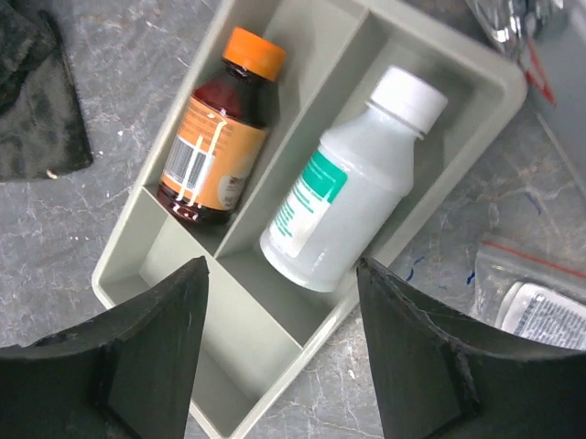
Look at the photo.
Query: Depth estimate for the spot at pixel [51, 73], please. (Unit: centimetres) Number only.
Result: 30.3
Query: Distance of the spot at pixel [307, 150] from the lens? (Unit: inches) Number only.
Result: 8.2
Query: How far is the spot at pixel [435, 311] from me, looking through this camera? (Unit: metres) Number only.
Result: 0.093
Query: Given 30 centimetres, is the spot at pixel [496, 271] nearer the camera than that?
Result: yes
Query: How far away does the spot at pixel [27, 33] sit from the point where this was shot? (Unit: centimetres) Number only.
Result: 27.8
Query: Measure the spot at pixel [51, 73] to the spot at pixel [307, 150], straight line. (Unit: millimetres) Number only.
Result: 231
